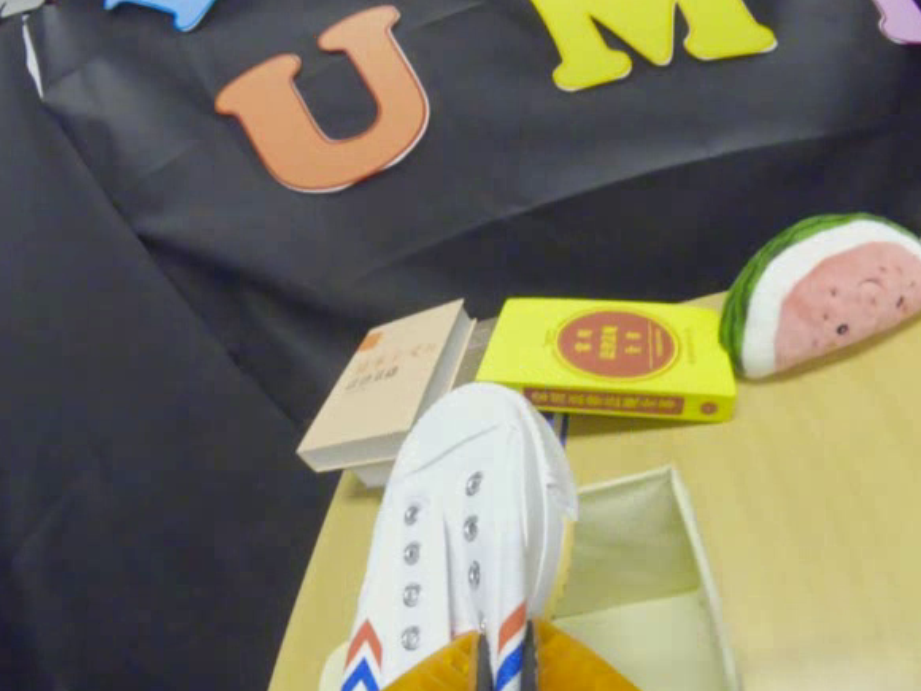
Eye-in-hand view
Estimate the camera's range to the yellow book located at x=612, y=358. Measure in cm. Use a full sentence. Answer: In camera coordinates, the yellow book located at x=612, y=358 has a depth of 51.5 cm.
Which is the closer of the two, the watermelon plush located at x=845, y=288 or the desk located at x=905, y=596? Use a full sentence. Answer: Of the watermelon plush located at x=845, y=288 and the desk located at x=905, y=596, the shallower in depth is the desk.
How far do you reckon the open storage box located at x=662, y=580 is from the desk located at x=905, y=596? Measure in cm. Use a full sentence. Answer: The real-world distance between the open storage box located at x=662, y=580 and the desk located at x=905, y=596 is approximately 20.5 cm.
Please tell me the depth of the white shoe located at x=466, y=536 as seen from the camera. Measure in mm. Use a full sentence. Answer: The estimated depth of the white shoe located at x=466, y=536 from the camera is 159 mm.
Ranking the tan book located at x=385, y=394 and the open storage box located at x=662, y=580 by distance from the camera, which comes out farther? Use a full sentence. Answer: Measured from the camera, the farther of the tan book located at x=385, y=394 and the open storage box located at x=662, y=580 is the tan book.
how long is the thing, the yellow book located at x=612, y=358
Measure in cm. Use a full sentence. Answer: The real-world length of the yellow book located at x=612, y=358 comes to approximately 26.0 cm.
